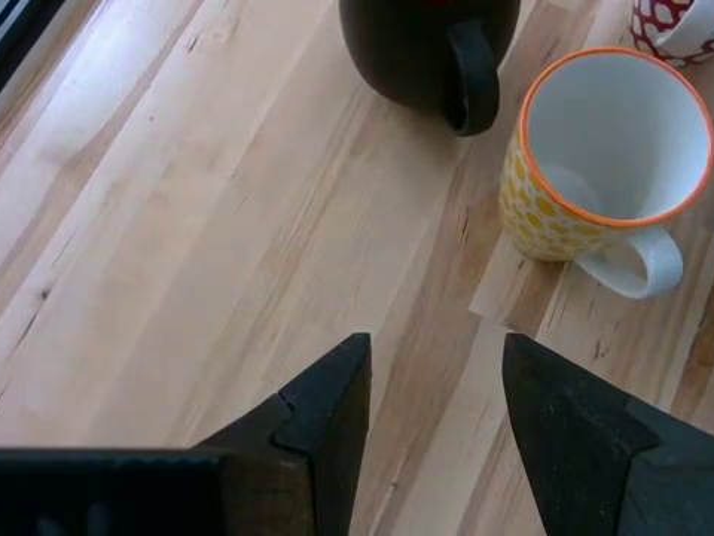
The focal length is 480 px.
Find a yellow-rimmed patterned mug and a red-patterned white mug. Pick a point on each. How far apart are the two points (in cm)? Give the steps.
Yellow-rimmed patterned mug: pixel (610, 155), depth ≈ 27.2 cm
Red-patterned white mug: pixel (683, 29), depth ≈ 26.1 cm
Difference in the image plane ≈ 7.6 cm
Depth difference = 27.2 − 26.1 = 1.1 cm
Total distance = √(difference in the image plane² + depth difference²) = √(7.6² + 1.1²) = 7.7 cm
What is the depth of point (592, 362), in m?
0.291
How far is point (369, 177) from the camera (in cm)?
31.9
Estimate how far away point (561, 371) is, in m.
0.084
